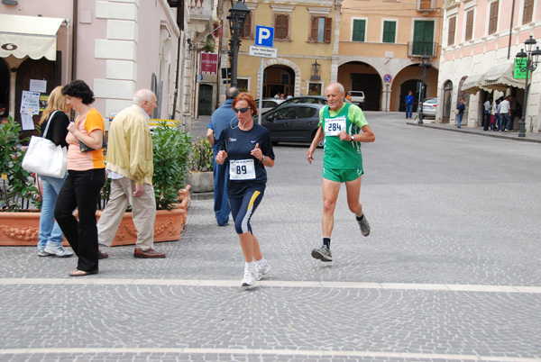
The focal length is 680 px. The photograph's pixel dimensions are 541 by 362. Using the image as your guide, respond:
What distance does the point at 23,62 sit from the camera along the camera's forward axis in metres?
14.1

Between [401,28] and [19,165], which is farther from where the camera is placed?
[401,28]

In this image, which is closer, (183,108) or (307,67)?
(183,108)

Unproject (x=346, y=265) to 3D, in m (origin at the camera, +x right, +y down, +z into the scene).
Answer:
(0.75, 0.83, 6.65)

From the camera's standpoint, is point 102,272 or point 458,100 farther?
point 458,100

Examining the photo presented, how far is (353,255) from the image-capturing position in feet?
23.3

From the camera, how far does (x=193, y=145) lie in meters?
11.2

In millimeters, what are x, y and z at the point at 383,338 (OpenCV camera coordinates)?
(750, 1043, 4500)

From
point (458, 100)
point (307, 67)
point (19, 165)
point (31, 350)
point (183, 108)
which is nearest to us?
point (31, 350)

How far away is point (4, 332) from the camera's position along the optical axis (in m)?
4.48

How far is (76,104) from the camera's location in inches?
244

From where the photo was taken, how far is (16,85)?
14.2 metres

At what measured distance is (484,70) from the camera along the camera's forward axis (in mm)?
38594

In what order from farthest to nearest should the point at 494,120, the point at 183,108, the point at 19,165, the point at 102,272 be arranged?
the point at 494,120 → the point at 183,108 → the point at 19,165 → the point at 102,272

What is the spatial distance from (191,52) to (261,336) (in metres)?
29.1

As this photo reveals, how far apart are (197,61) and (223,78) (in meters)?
14.7

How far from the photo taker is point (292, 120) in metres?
22.1

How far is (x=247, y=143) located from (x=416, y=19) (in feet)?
182

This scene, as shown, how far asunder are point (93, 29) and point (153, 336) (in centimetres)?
1056

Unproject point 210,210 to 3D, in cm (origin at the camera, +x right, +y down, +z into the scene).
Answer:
(-89, 44, 1011)

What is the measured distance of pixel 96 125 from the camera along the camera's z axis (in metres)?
6.12

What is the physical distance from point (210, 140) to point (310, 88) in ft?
153

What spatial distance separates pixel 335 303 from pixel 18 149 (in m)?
4.18
